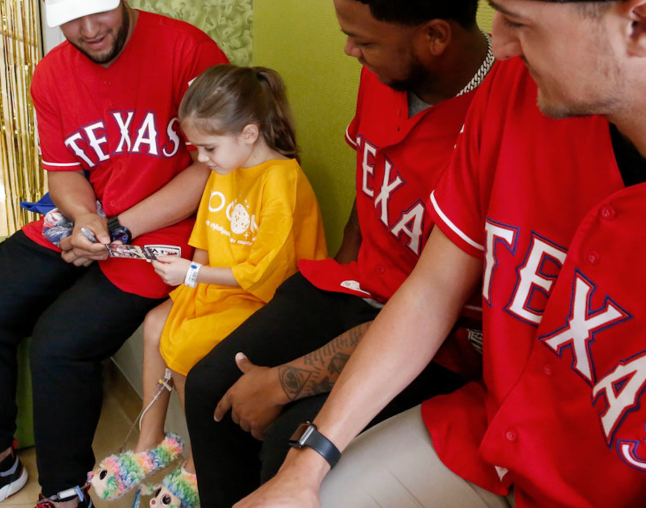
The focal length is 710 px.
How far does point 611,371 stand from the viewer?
0.82 metres

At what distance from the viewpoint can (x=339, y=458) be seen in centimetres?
102

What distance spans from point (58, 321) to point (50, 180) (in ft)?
1.49

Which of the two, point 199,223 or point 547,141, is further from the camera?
point 199,223

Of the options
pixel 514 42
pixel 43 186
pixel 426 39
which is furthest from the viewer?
pixel 43 186

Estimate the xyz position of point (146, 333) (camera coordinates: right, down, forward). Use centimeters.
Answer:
(-47, 21, 195)

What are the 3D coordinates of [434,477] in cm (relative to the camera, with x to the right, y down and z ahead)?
(16, 31, 101)

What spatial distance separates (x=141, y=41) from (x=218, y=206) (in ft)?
1.69

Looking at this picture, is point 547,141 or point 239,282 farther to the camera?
point 239,282

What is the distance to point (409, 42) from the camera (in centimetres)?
127

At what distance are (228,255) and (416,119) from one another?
0.69m

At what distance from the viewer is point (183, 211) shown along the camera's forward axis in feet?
6.53

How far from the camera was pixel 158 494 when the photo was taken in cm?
184

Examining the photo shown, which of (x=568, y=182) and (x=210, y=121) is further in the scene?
(x=210, y=121)

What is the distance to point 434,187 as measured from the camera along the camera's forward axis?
44.8 inches

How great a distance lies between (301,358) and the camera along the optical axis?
1316 millimetres

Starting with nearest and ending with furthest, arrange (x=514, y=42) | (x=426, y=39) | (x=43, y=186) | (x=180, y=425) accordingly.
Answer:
(x=514, y=42)
(x=426, y=39)
(x=180, y=425)
(x=43, y=186)

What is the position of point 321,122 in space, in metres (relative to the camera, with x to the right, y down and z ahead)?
(-0.01, -0.42, 2.25)

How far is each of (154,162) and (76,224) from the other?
27 cm

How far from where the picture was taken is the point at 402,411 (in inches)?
48.3

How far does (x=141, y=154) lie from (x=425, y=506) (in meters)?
1.33

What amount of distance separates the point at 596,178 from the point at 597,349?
21cm

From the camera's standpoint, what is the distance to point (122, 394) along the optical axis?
242cm
